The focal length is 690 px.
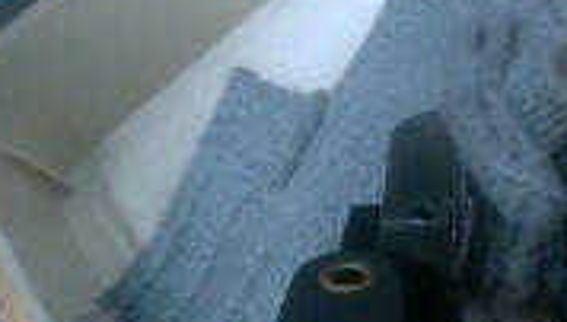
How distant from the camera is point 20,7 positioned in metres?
0.306

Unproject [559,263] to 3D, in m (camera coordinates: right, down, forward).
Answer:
(0.034, 0.013, 0.082)

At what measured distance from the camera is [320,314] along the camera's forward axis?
2.62 inches

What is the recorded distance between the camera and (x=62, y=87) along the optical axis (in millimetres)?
334

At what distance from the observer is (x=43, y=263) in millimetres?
297

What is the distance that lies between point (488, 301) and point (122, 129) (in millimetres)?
296

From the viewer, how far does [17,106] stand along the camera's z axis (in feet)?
1.078

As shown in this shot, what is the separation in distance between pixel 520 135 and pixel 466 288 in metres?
0.022

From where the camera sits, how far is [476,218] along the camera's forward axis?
85mm

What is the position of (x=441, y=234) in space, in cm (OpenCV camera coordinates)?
(1.7, 0.8, 7.4)

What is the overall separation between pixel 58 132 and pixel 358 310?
11.85 inches

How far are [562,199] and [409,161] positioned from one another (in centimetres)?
2.0

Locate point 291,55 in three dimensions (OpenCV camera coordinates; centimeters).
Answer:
(0.5, -5.1, 33.9)

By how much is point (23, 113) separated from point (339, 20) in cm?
14.5

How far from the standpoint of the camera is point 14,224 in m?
0.304

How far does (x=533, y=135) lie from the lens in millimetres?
91

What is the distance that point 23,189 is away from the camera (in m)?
0.331
